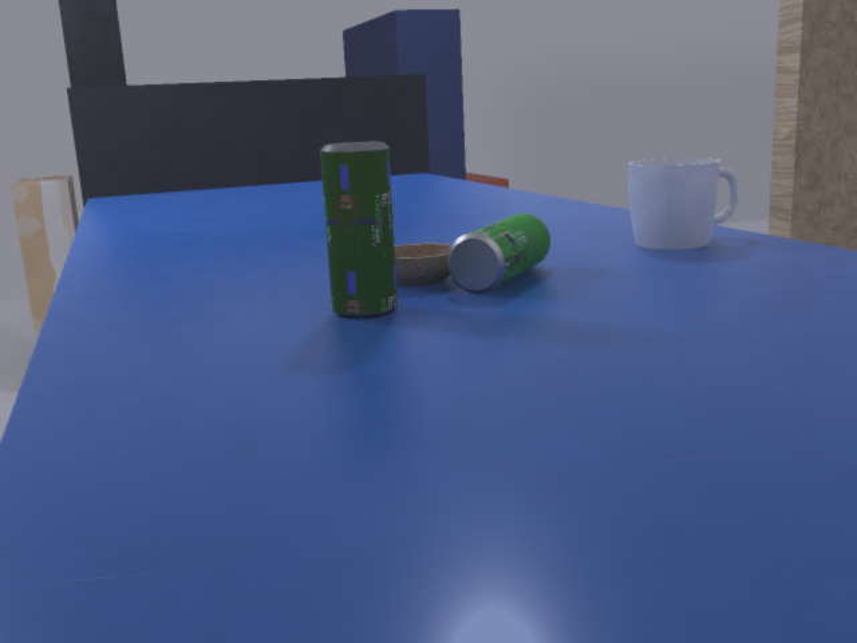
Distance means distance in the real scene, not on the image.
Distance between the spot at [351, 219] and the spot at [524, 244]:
7.4 in
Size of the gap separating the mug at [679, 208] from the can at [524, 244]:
5.4 in
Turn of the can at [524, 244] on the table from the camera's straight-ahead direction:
26 deg
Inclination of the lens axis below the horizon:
14 deg
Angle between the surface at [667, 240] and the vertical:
11 deg
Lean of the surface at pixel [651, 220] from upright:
7 deg
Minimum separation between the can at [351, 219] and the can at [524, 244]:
2.5 in
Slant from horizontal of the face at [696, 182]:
88 deg
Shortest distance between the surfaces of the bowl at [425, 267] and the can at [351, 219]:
2.2 in
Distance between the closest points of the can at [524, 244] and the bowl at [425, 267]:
0.3 in
